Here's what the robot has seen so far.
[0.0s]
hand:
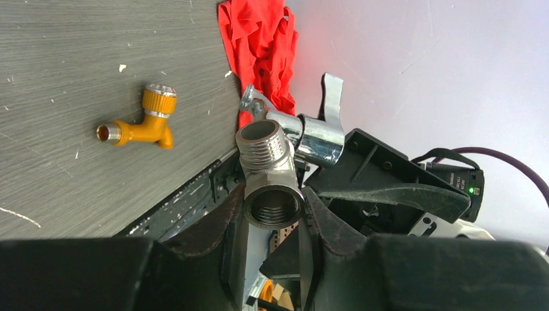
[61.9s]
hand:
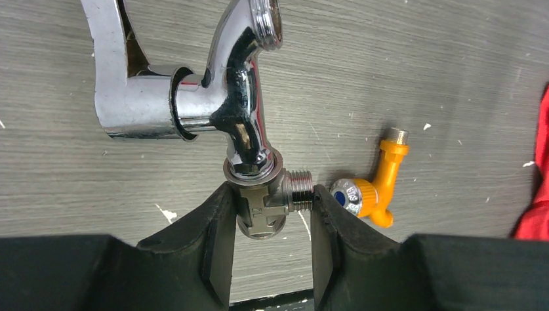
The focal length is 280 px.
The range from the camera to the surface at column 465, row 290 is 3 centimeters.
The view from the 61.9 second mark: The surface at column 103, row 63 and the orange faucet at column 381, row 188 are 26 centimeters apart.
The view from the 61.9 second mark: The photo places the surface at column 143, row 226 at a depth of 22 centimeters.
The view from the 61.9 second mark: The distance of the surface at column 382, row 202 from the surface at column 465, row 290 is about 27 centimeters.
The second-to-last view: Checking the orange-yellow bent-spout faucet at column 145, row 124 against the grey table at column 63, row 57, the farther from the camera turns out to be the orange-yellow bent-spout faucet.
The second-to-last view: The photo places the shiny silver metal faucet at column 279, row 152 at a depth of 13 centimeters.
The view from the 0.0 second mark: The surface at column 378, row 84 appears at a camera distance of 73 centimeters.
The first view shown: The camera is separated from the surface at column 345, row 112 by 79 centimeters.
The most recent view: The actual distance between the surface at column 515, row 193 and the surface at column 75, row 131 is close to 55 centimeters.
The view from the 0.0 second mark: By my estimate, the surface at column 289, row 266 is 23 centimeters from the camera.
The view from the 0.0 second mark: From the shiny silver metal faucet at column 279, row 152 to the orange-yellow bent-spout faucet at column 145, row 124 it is 27 centimeters.
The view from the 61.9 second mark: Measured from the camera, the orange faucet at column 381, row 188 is 28 centimeters away.
